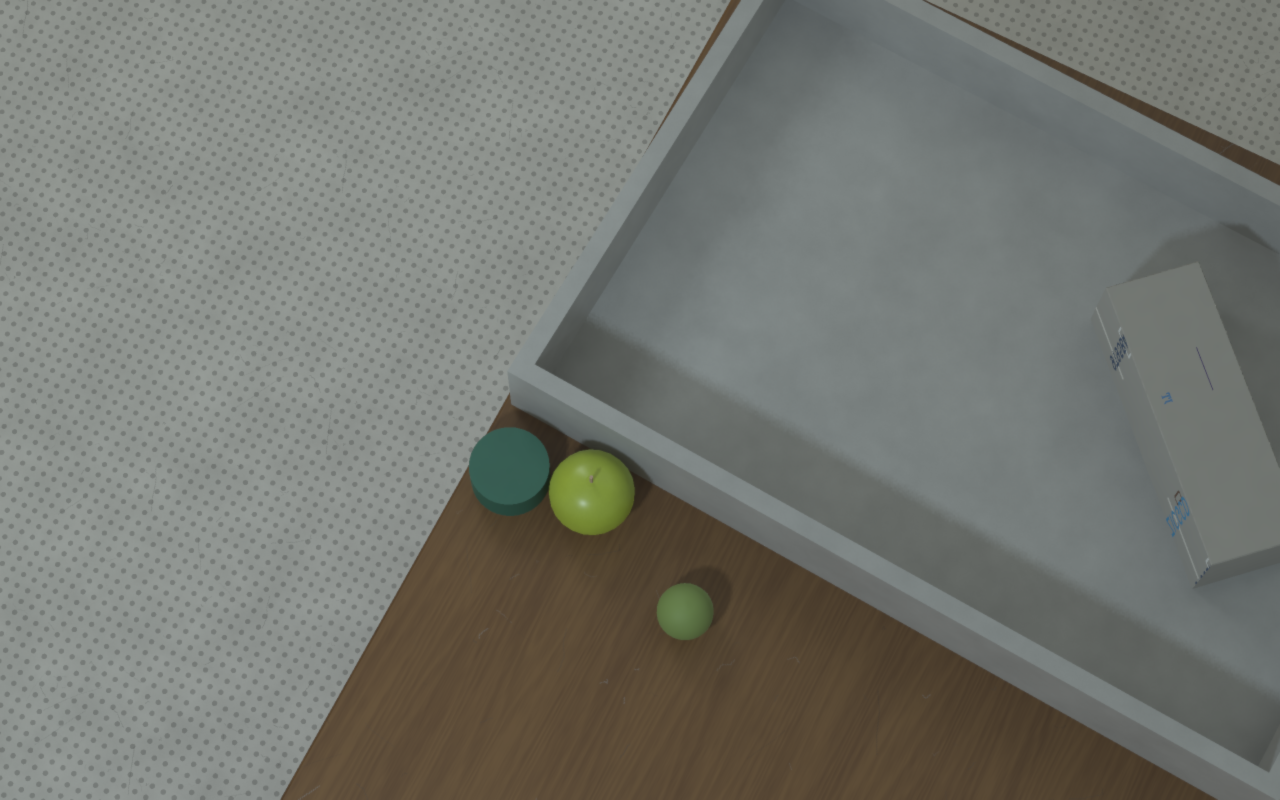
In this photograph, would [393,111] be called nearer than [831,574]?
No

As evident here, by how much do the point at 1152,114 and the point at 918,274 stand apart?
0.733 ft

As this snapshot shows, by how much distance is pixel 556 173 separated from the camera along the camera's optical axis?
8.969ft

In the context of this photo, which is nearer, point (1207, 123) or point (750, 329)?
point (750, 329)

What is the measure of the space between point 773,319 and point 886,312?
83mm

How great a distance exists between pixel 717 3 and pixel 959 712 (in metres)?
1.122

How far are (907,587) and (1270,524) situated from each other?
0.257m

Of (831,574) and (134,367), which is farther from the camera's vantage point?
(134,367)

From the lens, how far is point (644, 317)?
1.966m

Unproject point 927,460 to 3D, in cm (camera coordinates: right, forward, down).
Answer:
(20.7, 193.4, 4.4)

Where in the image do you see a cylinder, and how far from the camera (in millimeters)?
(509, 471), 1901 millimeters

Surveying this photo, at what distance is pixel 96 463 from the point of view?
2.635 metres

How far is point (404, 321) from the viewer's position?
2.683m

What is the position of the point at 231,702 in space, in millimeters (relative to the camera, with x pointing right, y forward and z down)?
(-390, 2561, 289)

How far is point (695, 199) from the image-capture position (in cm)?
199.6

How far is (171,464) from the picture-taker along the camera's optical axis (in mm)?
2635

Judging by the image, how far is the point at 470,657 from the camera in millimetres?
1889

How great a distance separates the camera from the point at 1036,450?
6.354 ft
